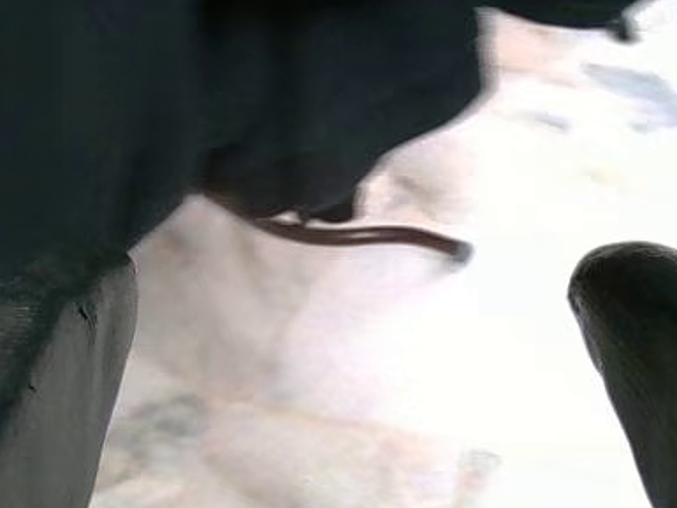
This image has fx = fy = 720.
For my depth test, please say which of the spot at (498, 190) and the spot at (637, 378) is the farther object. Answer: the spot at (498, 190)
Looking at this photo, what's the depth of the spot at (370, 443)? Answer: roughly 31.4 inches
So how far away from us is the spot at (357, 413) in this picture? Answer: roughly 32.2 inches
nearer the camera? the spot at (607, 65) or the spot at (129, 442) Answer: the spot at (129, 442)
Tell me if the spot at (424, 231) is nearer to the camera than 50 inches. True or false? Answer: true
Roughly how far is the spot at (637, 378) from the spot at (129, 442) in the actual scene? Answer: roughly 31.6 inches
